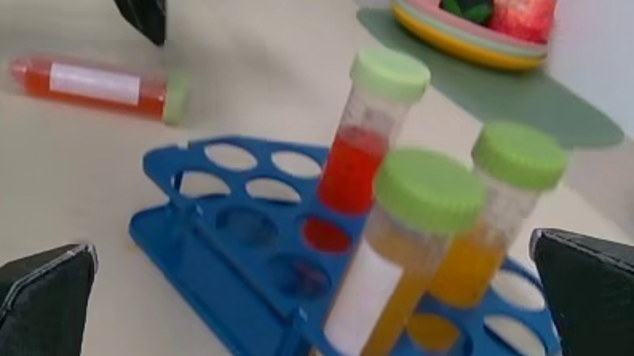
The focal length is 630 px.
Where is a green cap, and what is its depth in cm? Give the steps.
Position in the image: (423, 187)
Edges: (382, 168), (476, 215)
Span in pixels = √((476 − 382)² + (215 − 168)²) = 105 px
Physical span ≈ 3.4 cm
Depth = focal length × physical span / span in pixels = 630 × 3.4 / 105 = 20.4 cm
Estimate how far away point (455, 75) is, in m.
0.688
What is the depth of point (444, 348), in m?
0.264
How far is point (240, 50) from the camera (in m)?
0.579
